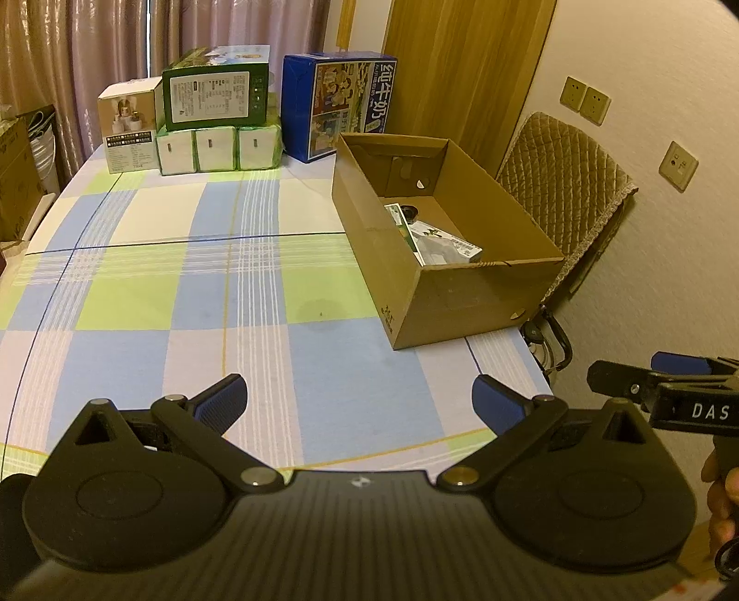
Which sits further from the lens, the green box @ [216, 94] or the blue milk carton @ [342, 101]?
the blue milk carton
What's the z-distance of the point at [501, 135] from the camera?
about 100.8cm
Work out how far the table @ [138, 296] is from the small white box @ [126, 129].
about 40.4cm
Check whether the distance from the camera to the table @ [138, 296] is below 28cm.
no
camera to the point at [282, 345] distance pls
about 39.3cm
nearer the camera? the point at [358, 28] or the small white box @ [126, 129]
the small white box @ [126, 129]
